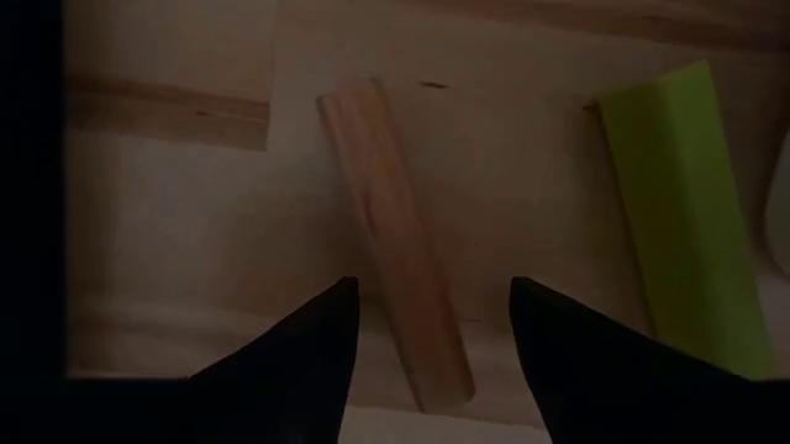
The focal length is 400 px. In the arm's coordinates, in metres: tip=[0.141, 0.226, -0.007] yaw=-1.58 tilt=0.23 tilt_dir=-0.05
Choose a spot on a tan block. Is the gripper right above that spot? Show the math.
Tan block: pixel (395, 241)
Spot straight below the gripper: (435, 295)
Offset right in the image: about -0.010 m
Offset up in the image: about 0.015 m
Image right, in the arm's axes = (cos(yaw), sin(yaw)) = (cos(-1.58), sin(-1.58)) = (-0.009, -1.000)
Image up, in the arm's axes = (-sin(yaw), cos(yaw)) = (1.000, -0.009)
Move = offset right * image right + offset up * image up = -0.010 * (-0.009, -1.000) + 0.015 * (1.000, -0.009) = (0.015, 0.010) m
Goal = tip + move = (0.141, 0.226) + (0.015, 0.010) = (0.156, 0.236) m
Distance to move = sqrt(0.015^2 + 0.010^2) = 0.018 m
Lined up (within 0.02 m)? 0.018 < 0.02, so yes
